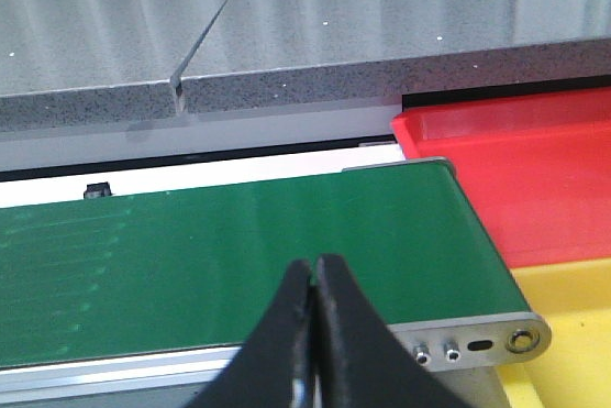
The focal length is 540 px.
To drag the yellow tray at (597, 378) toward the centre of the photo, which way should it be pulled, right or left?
left
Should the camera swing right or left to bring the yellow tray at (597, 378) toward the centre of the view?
right
